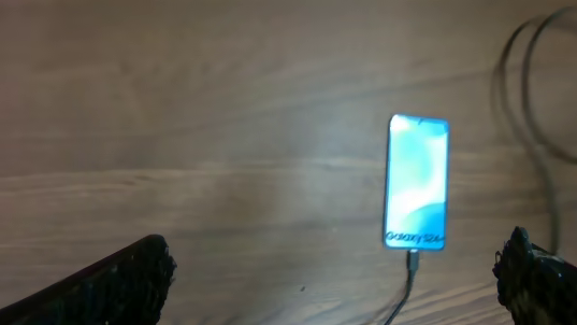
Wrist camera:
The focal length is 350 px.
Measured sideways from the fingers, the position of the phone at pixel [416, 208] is 9.0 cm right.
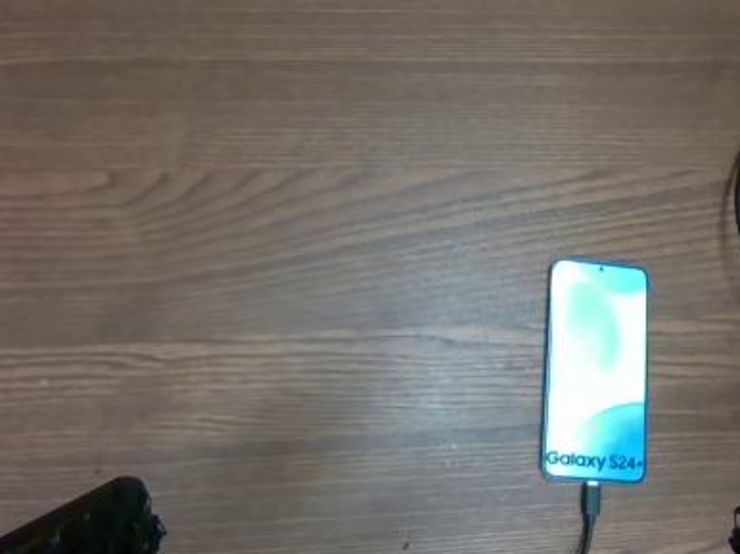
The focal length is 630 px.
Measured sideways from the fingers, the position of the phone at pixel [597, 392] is 9.9 cm right.
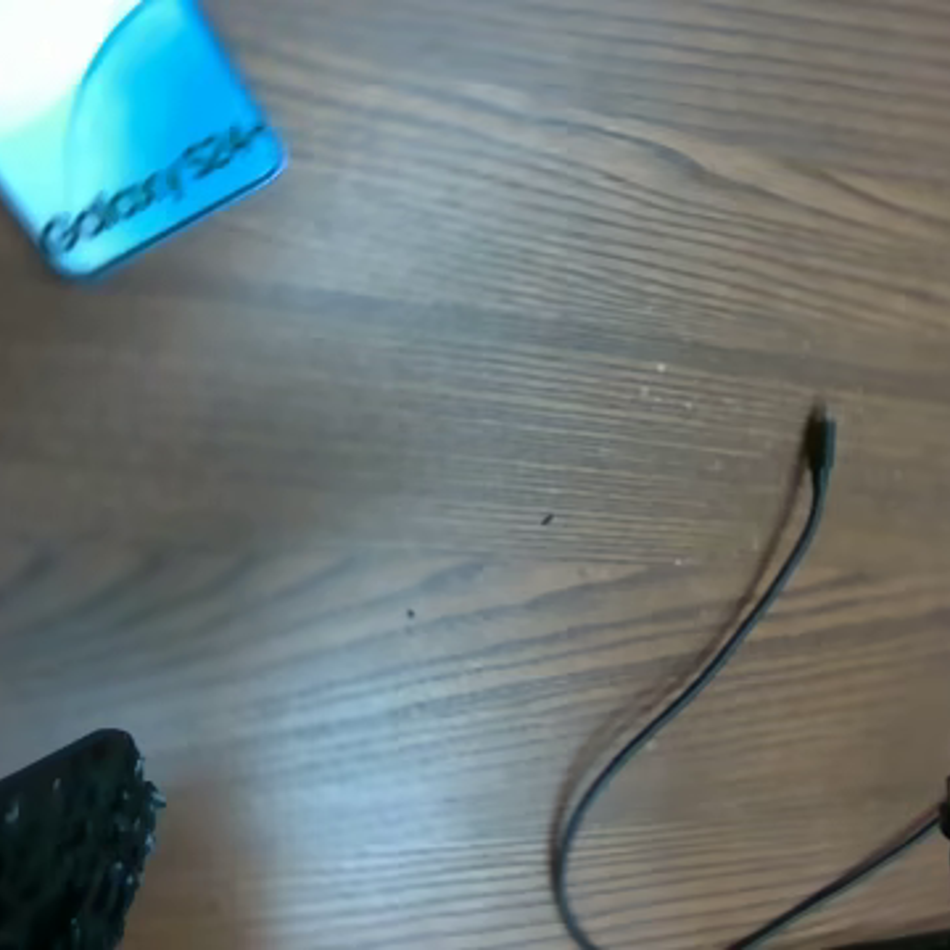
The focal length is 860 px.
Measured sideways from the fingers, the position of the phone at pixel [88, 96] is 13.4 cm left.
